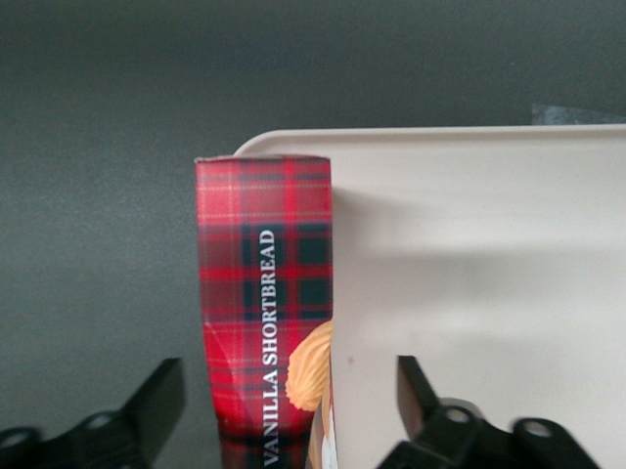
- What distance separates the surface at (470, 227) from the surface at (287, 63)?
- 14 cm
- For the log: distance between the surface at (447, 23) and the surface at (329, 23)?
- 7 cm
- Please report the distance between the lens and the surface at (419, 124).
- 22 cm
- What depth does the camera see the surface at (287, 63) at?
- 21 cm
